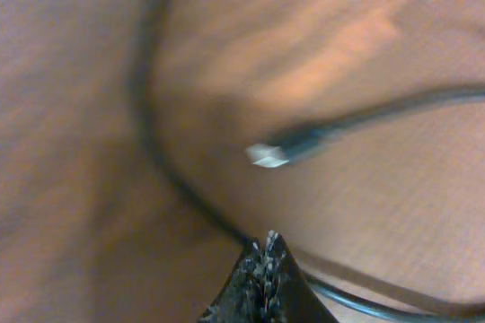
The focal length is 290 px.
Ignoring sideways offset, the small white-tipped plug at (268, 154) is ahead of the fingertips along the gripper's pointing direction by 0.039 m.
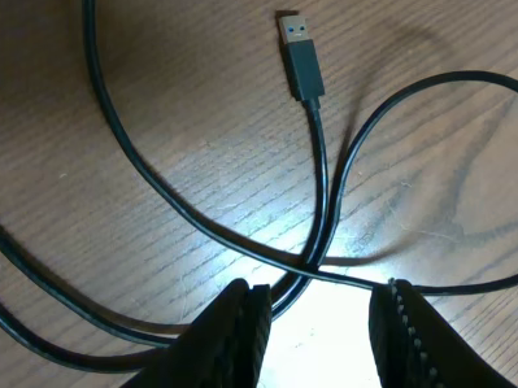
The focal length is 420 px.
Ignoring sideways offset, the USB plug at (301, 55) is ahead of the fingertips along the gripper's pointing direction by 0.127 m.
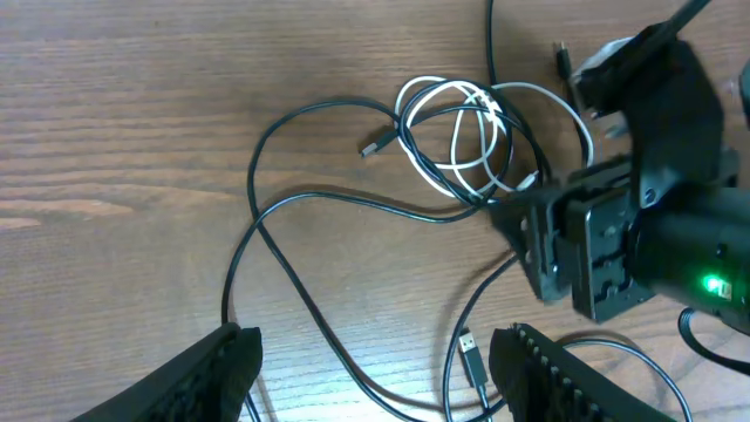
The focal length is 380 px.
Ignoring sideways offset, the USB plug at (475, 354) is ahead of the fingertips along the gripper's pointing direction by 0.145 m.
